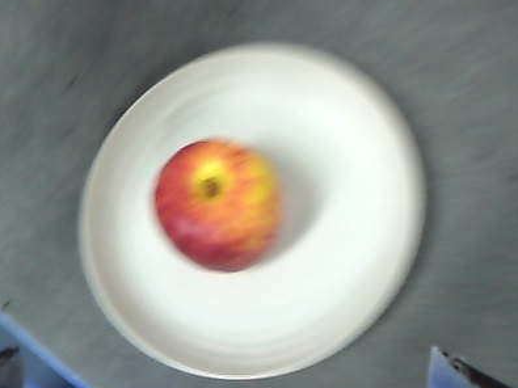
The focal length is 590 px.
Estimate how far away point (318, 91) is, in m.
0.37
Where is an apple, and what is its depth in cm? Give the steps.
Position in the image: (218, 203)
Endpoints: (217, 139), (217, 269)
Apparent size = 269 - 139 = 130 px
Physical size ≈ 6.9 cm
Depth = focal length × physical size / apparent size = 590 × 6.9 / 130 = 31.3 cm
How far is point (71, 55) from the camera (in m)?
0.42
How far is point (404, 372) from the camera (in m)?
0.34
